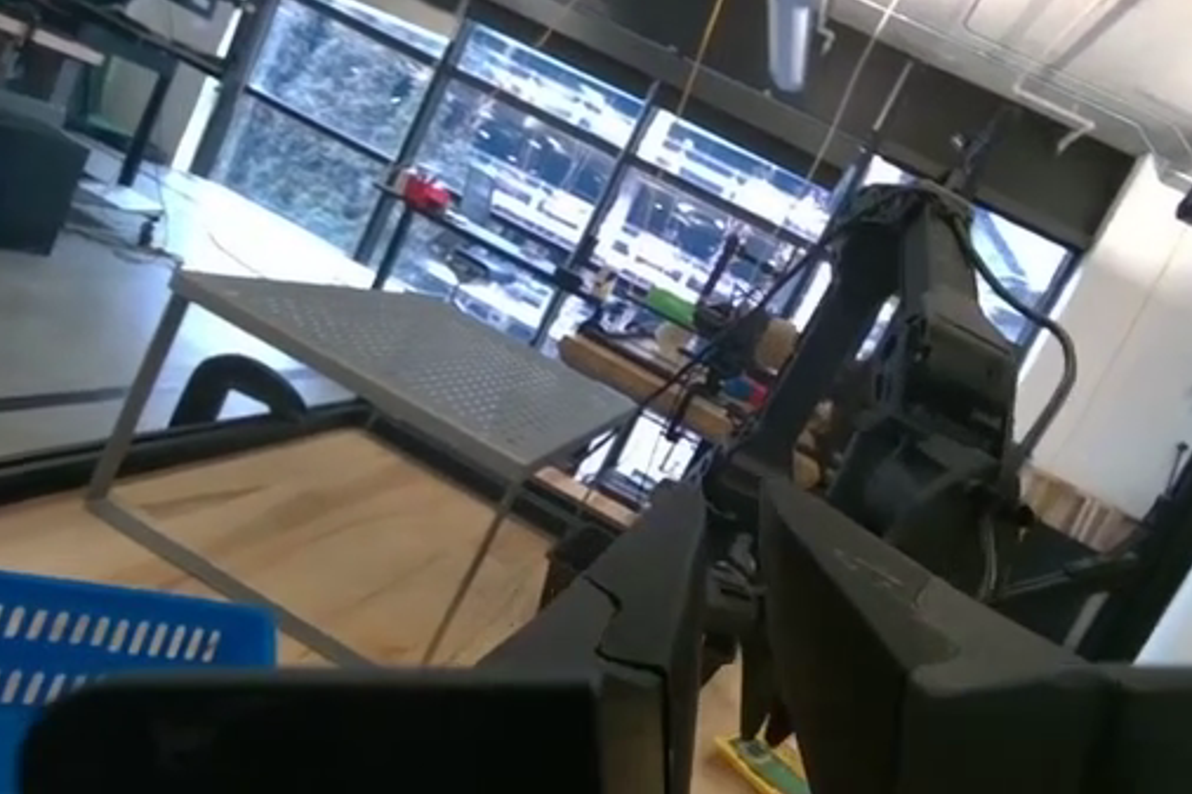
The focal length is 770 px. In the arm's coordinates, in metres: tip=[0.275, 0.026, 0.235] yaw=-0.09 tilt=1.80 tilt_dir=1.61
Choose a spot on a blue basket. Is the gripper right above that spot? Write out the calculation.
Blue basket: pixel (17, 634)
Going straight down, the gripper lands: below the picture
Offset right in the picture ≈ -0.193 m
Offset up in the picture ≈ 0.176 m
Picture right, in the arm's axes = (cos(yaw), sin(yaw)) = (cos(-0.09), sin(-0.09)) = (0.996, -0.090)
Picture up, in the arm's axes = (-sin(yaw), cos(yaw)) = (0.090, 0.996)
Move = offset right × picture right + offset up × picture up = -0.193 × (0.996, -0.090) + 0.176 × (0.090, 0.996) = (-0.176, 0.193) m
Goal = tip + move = (0.275, 0.026) + (-0.176, 0.193) = (0.099, 0.219) m
Distance to move = √((-0.176)² + 0.193²) = 0.261 m
Lined up (within 0.02 m)? 0.261 ≥ 0.02, so no
